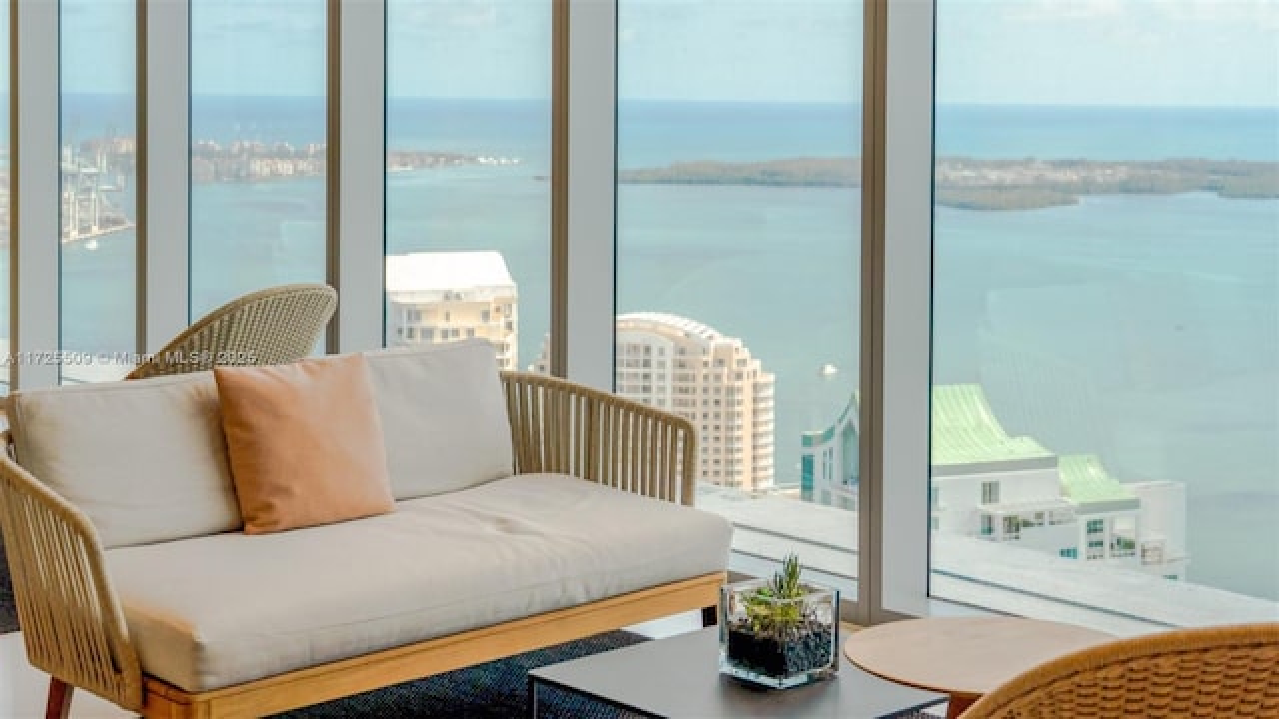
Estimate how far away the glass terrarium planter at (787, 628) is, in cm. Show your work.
Endpoints: (720, 634), (839, 634)
Physical size ≈ 21.4 cm
Apparent size = 839 - 720 = 119 px
Focal length ≈ 1840 px
Depth = focal length · physical size / apparent size = 1840 · 21.4 / 119 = 330.9 cm
